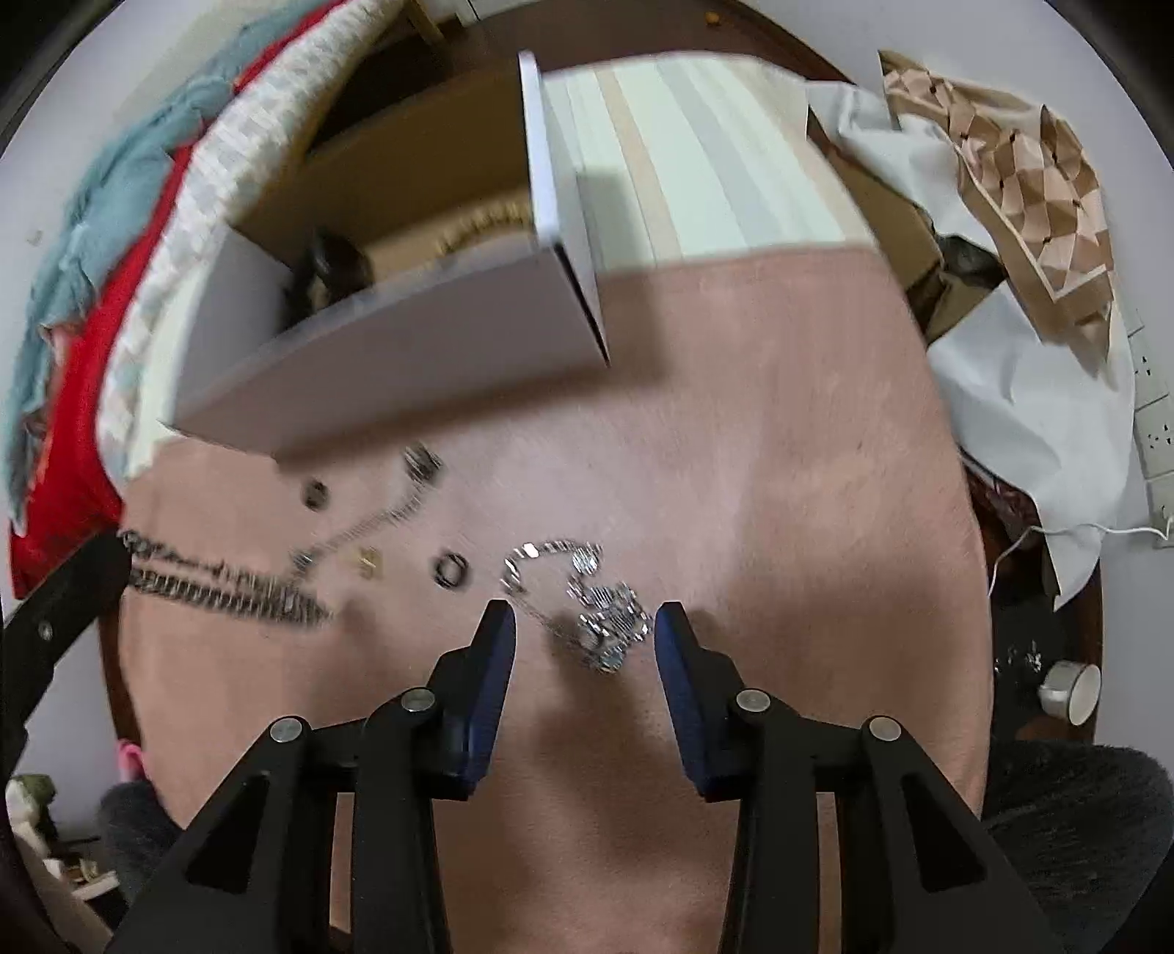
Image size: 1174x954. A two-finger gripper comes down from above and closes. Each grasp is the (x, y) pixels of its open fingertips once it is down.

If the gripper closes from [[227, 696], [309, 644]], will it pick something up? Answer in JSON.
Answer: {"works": false, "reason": "slips"}

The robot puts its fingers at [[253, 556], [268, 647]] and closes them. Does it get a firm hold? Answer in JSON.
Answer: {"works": true}

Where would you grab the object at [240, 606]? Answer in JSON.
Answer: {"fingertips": [[252, 557], [269, 647]]}

